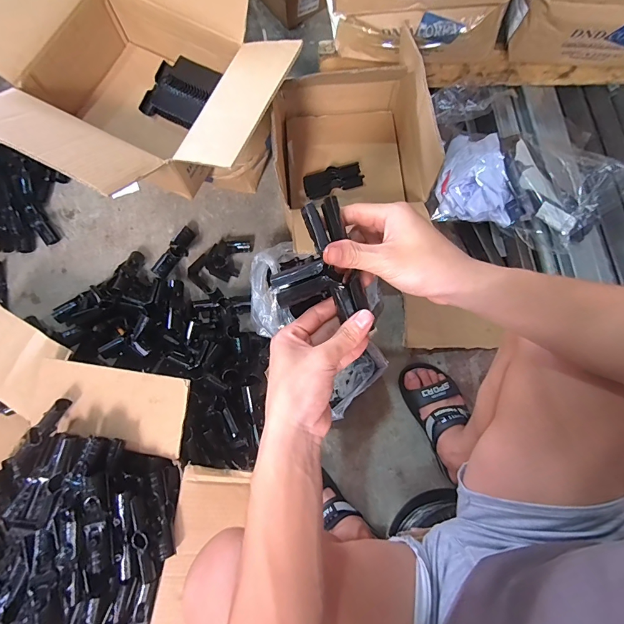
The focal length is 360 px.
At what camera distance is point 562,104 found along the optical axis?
0.846 metres

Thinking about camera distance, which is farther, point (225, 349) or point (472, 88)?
point (472, 88)

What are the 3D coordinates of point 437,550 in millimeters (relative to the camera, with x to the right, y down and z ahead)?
(170, 324, 489)

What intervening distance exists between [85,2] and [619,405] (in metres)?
1.043

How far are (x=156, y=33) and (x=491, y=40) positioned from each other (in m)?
0.671

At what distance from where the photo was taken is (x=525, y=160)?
73.6 cm

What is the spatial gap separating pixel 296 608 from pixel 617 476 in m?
0.358

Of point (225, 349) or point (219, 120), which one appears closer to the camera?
point (219, 120)

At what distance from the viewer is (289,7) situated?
92.5cm

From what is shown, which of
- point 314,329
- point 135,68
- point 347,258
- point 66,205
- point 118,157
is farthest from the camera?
point 66,205

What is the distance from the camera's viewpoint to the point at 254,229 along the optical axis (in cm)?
85.4

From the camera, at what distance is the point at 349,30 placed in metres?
0.708

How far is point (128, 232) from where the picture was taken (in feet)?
2.813

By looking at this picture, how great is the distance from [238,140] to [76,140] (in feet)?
0.826

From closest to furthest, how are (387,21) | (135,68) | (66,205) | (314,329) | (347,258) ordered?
(347,258)
(314,329)
(387,21)
(135,68)
(66,205)

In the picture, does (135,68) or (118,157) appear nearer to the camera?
(118,157)

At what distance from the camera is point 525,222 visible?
0.754 m

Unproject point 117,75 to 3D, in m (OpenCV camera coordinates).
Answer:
(-0.423, -0.514, 0.779)

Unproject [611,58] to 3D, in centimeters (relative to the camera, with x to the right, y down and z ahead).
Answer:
(60.8, -51.3, 72.8)

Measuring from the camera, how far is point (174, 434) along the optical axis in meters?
0.613

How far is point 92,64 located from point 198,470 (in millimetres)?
829

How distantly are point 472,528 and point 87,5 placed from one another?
1.105 m

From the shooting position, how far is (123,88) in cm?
77.2
